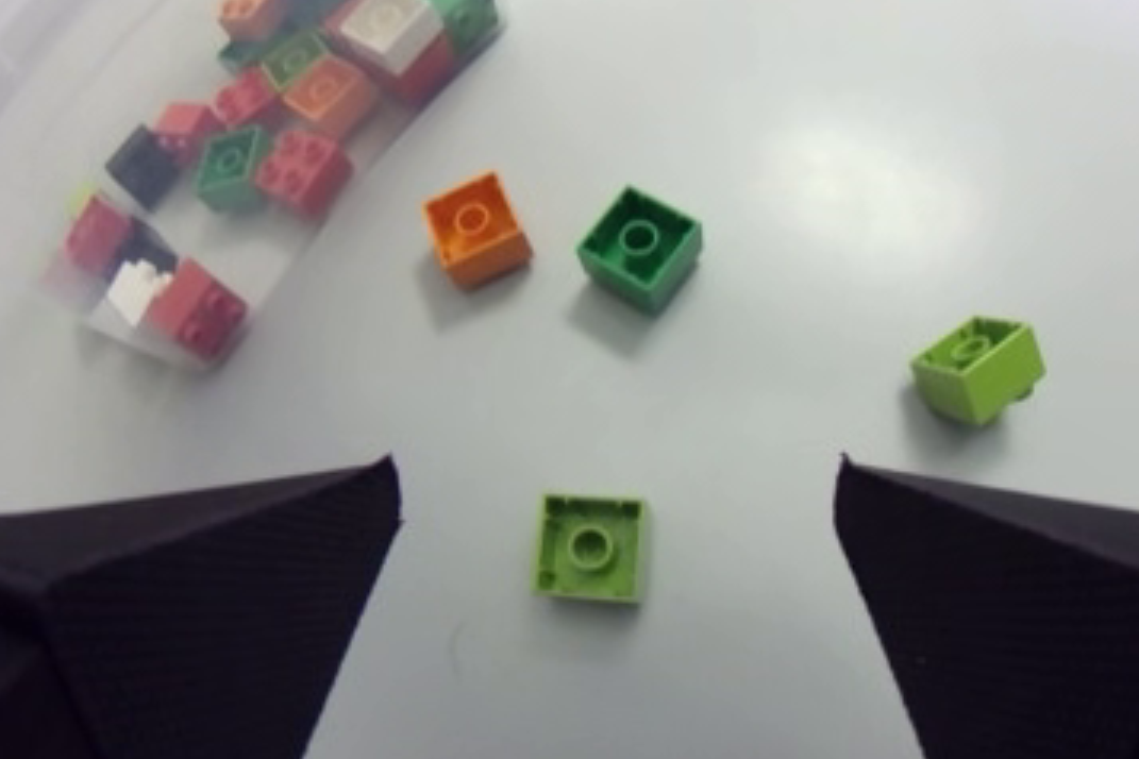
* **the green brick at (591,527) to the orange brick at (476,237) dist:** 114 mm
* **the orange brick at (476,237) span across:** 32 mm
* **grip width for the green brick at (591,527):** 33 mm
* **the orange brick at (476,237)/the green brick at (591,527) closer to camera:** The green brick
